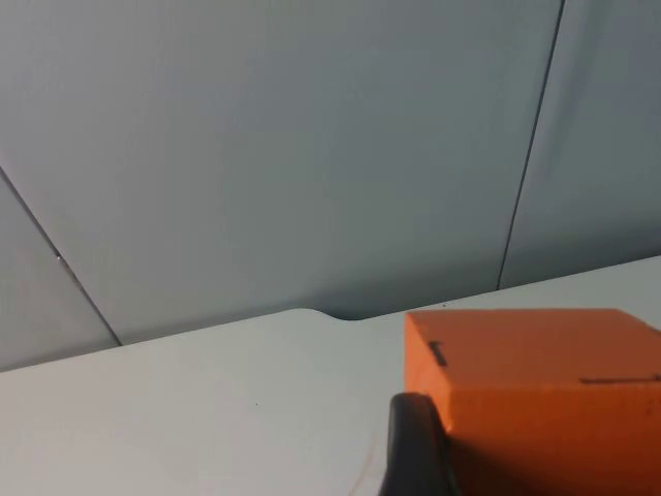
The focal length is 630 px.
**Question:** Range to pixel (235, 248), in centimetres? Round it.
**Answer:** Approximately 57 centimetres

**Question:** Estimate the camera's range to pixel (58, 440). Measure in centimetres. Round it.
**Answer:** Approximately 58 centimetres

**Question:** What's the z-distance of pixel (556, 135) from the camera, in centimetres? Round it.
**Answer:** Approximately 54 centimetres

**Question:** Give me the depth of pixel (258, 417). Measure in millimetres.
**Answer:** Approximately 579 millimetres

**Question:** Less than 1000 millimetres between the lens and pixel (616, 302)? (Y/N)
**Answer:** Y

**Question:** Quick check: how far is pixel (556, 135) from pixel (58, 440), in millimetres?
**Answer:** Approximately 516 millimetres

